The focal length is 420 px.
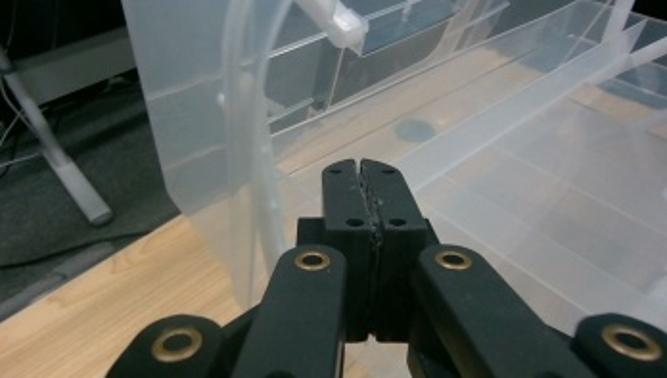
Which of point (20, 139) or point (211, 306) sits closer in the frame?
point (211, 306)

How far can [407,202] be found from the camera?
9.6 cm

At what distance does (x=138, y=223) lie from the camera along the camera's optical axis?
4.225 feet

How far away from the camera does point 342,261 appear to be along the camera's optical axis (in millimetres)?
77

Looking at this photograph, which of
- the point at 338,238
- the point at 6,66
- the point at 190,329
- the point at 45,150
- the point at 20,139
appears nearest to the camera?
the point at 190,329

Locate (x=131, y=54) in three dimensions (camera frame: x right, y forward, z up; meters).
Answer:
(-0.735, 1.500, 0.487)

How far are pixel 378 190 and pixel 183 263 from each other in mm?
305

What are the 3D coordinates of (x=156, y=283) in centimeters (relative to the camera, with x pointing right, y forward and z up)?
(-15.1, 34.7, -8.0)

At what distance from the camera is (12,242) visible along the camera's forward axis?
1229mm

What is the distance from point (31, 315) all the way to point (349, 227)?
0.355 meters

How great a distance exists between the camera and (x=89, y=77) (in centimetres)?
143.1

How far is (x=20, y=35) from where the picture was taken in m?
1.417

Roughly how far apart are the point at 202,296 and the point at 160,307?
0.034 meters

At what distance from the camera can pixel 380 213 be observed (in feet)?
0.298

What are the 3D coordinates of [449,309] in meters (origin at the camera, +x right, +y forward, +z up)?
(0.018, 0.064, -0.019)

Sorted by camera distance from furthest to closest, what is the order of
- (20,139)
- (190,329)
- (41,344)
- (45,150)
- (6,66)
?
(20,139)
(45,150)
(6,66)
(41,344)
(190,329)

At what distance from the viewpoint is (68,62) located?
1351 millimetres

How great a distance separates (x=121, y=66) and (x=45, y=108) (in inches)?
20.33

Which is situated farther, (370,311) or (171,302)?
(171,302)

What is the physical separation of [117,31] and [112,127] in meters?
0.406

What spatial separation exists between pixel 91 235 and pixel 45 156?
51.5cm

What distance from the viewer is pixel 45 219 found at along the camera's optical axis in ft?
4.248
